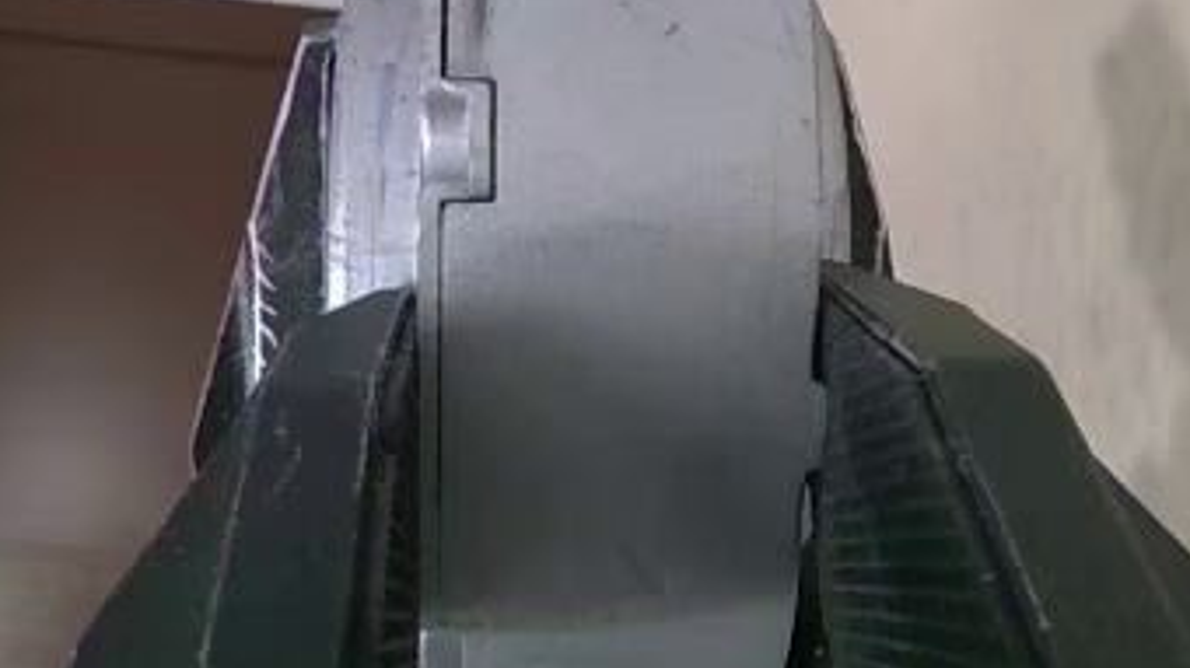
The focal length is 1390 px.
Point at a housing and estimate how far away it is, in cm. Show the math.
Pixel: (617, 278)
Endpoints: (421, 268), (820, 272)
Size in the image = √((820 - 421)² + (272 - 268)²) = 399 px
Physical size ≈ 2.6 cm
Distance = focal length × physical size / size in the image = 1390 × 2.6 / 399 = 9.1 cm
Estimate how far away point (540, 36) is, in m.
0.094
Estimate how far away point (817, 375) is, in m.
0.093
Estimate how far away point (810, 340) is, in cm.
9.1
